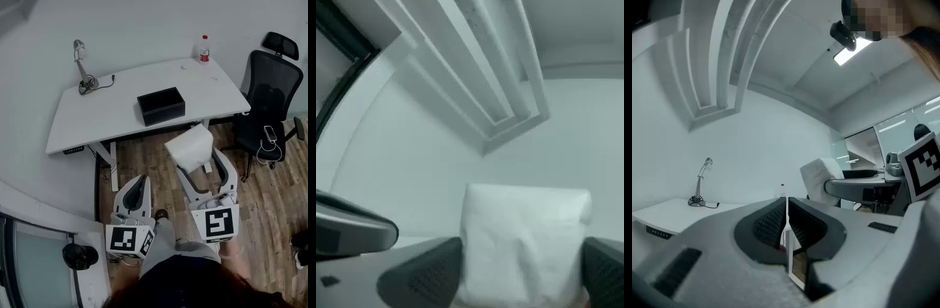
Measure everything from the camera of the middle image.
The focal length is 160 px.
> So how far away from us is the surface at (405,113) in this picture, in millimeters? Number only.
886
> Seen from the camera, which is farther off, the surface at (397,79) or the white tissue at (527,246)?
surface at (397,79)
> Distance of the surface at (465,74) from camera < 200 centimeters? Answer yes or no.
Yes
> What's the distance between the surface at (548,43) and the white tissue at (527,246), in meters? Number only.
2.527
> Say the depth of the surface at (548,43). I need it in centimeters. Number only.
175.5
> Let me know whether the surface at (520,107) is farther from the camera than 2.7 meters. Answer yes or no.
No
